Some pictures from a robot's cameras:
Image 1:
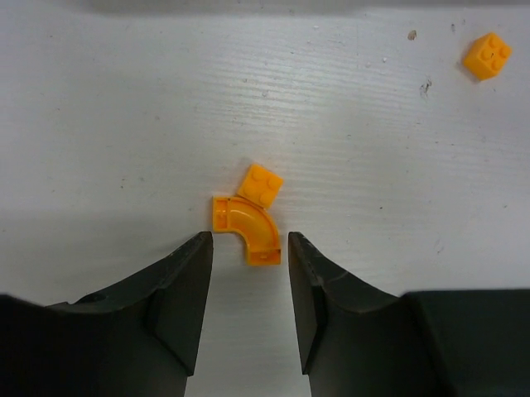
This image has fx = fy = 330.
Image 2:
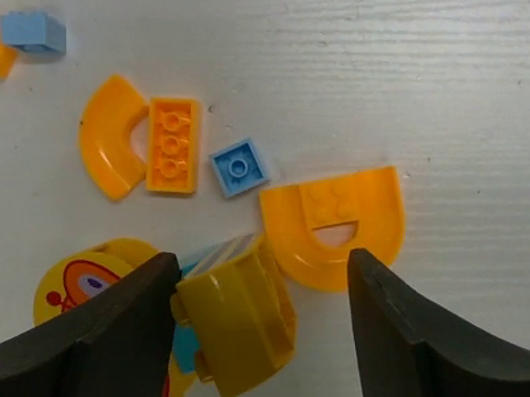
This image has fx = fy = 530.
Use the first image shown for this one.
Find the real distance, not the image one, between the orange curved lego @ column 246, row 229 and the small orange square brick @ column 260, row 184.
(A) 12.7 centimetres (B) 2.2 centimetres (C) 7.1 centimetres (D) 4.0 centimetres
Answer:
(B)
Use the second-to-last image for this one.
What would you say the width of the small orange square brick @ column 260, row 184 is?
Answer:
1.7 centimetres
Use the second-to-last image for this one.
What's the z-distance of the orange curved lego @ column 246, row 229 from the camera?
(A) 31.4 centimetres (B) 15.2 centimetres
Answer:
(B)
